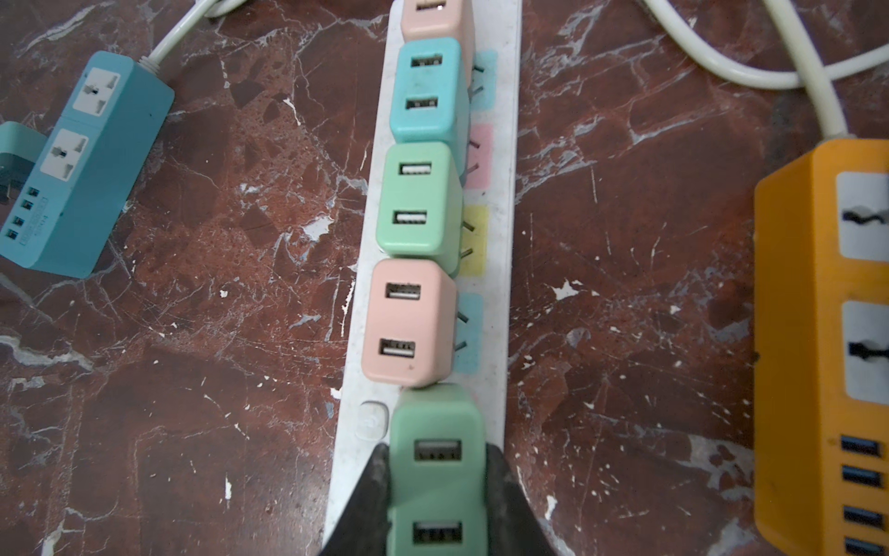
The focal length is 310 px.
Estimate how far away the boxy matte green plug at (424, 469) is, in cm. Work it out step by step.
Physical size: about 2.5 cm
Edge pixels: (389, 469), (486, 469)
Size in the image = 486 - 389 = 97 px
Depth = focal length * physical size / size in the image = 310 * 2.5 / 97 = 8.0 cm
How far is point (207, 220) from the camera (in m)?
0.229
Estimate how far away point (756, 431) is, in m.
0.141
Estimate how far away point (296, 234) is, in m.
0.211
